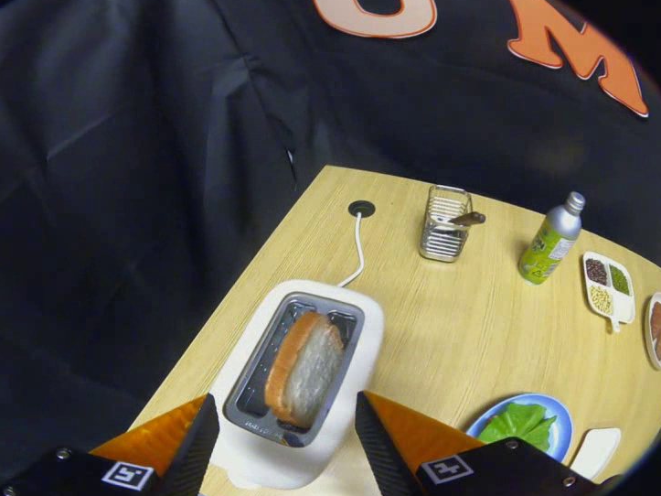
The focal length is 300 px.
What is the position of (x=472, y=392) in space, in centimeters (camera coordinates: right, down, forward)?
(20.8, 21.9, 34.1)

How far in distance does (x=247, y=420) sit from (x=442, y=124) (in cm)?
76.5

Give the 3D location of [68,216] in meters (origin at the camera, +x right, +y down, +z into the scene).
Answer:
(-0.536, -0.096, 0.446)

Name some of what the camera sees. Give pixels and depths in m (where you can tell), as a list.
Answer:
- blue plate (559,411)
- toaster (299,383): 0.191 m

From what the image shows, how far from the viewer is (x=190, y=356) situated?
16.15 inches

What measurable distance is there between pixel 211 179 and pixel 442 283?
699mm

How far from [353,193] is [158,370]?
2.559ft

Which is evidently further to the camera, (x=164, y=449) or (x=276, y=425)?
(x=276, y=425)

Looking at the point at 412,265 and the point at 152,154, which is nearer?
the point at 412,265

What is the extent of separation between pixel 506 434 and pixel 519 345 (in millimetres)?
163

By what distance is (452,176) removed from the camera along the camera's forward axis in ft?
2.46

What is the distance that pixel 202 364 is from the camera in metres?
0.40

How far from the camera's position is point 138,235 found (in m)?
0.63

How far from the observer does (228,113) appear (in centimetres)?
72.8

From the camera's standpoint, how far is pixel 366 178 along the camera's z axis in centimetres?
71.3

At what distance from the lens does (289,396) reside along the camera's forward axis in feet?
0.59

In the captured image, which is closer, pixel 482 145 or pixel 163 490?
pixel 163 490

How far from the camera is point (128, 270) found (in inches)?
24.18
